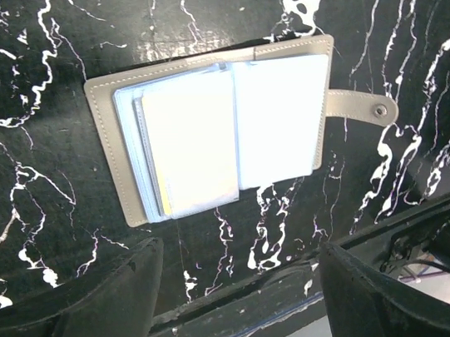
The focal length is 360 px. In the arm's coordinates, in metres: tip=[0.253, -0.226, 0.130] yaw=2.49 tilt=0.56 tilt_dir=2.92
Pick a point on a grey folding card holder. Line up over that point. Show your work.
Grey folding card holder: at (372, 108)
Where the gripper would land: (167, 156)
Offset right in the picture ≈ 0.159 m
Offset up in the picture ≈ -0.002 m
Picture right, in the arm's axes = (cos(yaw), sin(yaw)) = (cos(2.49), sin(2.49)) = (-0.795, 0.606)
Picture up, in the arm's axes = (-sin(yaw), cos(yaw)) = (-0.606, -0.795)
Move = offset right × picture right + offset up × picture up = 0.159 × (-0.795, 0.606) + (-0.002) × (-0.606, -0.795) = (-0.125, 0.098) m
Goal = tip + move = (0.253, -0.226) + (-0.125, 0.098) = (0.128, -0.128) m
Distance to move = √((-0.125)² + 0.098²) = 0.159 m
Lined up before the move (within 0.02 m)? 0.159 ≥ 0.02, so no
